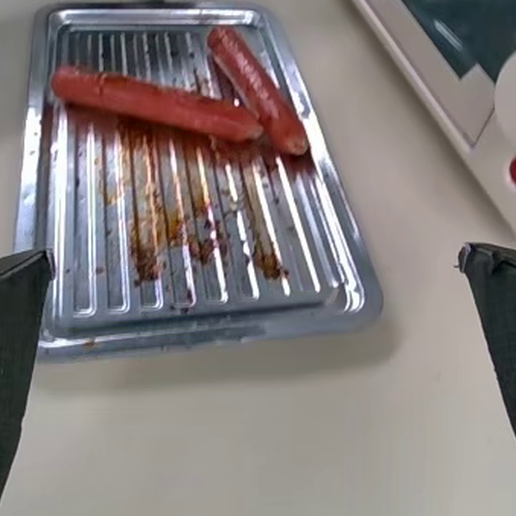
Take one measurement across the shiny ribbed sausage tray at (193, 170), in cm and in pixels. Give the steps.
True span ≈ 14.1 cm
Edges: (21, 185), (329, 159)
Apparent span = √((329 − 21)² + (185 − 159)²) = 309 px
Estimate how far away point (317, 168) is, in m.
0.28
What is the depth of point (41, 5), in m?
0.36
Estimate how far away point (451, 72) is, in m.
0.28
